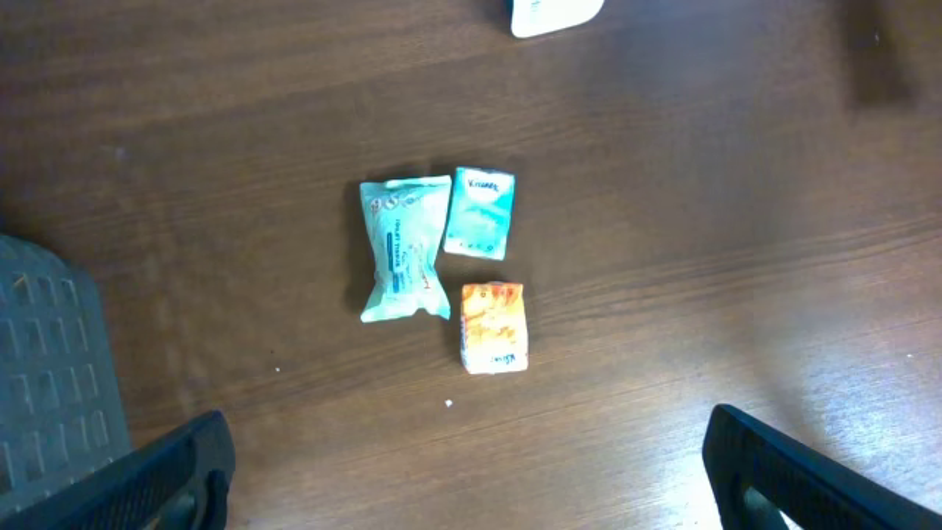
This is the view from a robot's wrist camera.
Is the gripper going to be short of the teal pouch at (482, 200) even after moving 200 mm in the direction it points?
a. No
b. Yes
b
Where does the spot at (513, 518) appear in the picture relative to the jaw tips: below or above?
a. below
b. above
a
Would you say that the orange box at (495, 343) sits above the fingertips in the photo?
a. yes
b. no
a
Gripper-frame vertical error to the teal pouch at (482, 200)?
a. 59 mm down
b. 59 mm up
a
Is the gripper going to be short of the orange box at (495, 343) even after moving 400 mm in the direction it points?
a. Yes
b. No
b
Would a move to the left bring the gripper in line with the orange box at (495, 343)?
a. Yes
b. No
b
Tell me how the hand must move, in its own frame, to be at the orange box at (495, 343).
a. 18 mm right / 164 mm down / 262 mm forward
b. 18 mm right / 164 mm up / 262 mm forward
a
